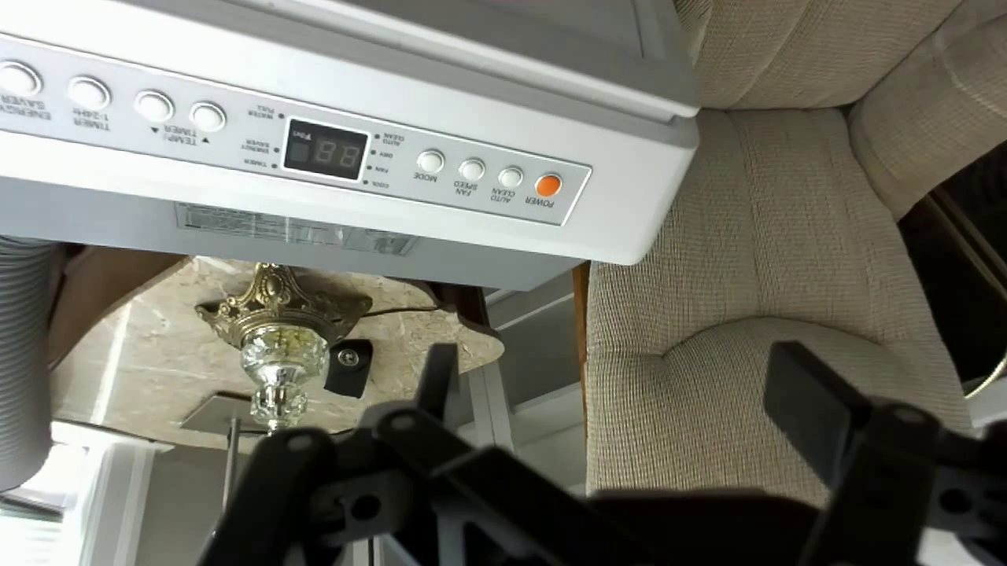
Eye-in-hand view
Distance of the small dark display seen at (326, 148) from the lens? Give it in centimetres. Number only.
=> 30.9
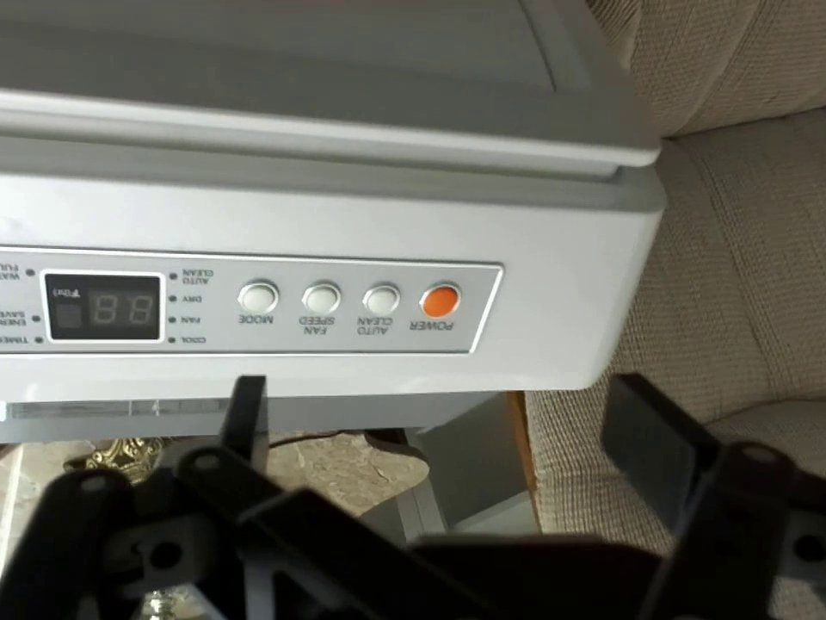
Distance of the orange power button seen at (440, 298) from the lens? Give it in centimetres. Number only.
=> 26.4
